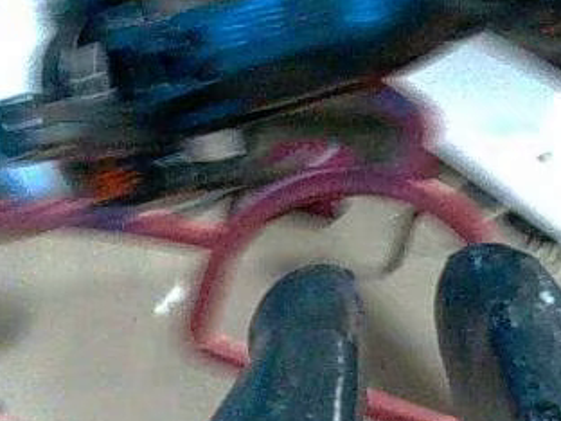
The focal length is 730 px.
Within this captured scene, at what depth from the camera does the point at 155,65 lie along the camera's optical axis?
7.03 inches

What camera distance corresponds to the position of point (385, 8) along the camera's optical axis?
15.4 centimetres

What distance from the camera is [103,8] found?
0.647ft

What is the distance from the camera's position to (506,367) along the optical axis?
6.9cm

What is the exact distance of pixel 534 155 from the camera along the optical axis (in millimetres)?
1038

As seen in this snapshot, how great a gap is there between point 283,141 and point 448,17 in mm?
58

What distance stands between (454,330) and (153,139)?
0.382 feet

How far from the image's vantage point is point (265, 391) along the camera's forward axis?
0.070 meters

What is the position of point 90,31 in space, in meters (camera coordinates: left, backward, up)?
(0.048, -0.193, 0.046)

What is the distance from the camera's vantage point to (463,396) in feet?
0.261

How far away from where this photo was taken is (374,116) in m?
0.178

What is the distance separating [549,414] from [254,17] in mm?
125

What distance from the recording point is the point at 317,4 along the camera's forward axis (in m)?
0.159

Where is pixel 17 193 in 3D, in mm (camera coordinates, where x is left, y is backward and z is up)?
(75, -215, 4)

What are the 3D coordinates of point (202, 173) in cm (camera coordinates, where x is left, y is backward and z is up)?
(2.1, -19.7, 1.0)
